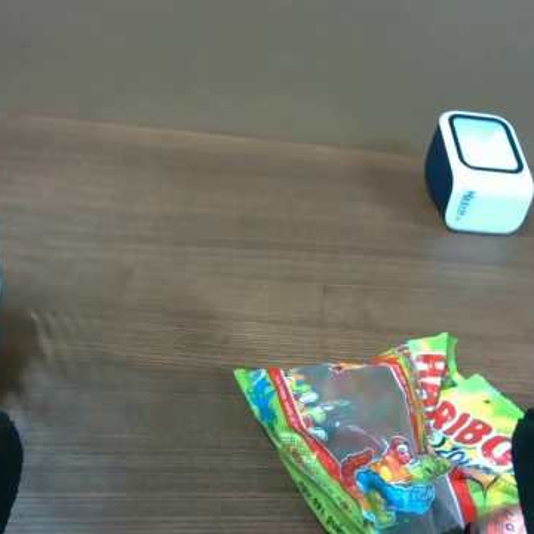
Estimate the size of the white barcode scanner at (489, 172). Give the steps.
Real size ~ 10.6 cm
Edges: (426, 172), (530, 172)
Apparent size = 530 - 426 = 104 px
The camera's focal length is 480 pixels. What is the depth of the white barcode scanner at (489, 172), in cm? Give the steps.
Depth = focal length * real size / apparent size = 480 * 10.6 / 104 = 48.9 cm
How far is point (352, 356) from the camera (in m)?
0.36
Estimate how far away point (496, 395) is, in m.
0.31
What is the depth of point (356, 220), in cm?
50.8
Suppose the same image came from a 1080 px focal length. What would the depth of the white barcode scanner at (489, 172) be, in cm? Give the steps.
Depth = focal length * real size / apparent size = 1080 * 10.6 / 104 = 110.1 cm
